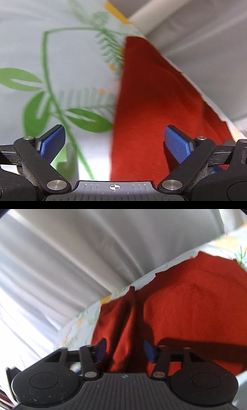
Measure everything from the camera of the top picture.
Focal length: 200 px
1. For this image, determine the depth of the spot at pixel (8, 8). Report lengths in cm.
18.7 centimetres.
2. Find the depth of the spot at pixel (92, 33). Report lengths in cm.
27.0 centimetres.
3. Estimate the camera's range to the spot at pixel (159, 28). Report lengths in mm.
403 millimetres.
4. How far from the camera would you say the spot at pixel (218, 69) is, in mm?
455 millimetres.
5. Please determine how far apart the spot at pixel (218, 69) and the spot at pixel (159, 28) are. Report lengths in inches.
7.5 inches.
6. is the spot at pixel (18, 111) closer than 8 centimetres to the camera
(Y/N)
N.
